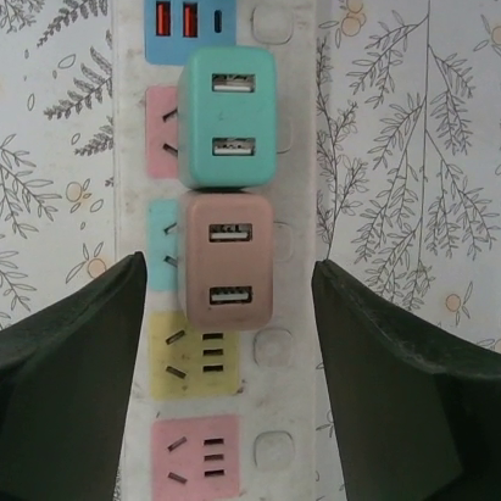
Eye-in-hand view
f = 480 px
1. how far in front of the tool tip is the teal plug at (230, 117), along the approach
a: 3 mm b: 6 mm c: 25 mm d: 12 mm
c: 25 mm
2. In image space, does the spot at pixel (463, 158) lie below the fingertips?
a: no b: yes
a: no
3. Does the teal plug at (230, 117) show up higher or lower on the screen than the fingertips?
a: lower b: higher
b: higher
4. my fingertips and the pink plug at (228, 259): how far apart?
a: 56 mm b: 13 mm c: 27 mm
b: 13 mm
